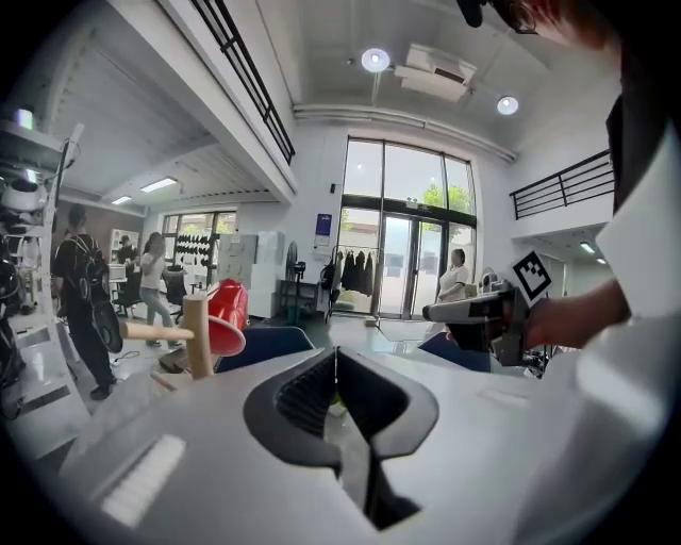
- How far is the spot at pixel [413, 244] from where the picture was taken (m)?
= 3.47
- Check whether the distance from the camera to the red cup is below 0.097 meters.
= Nope.
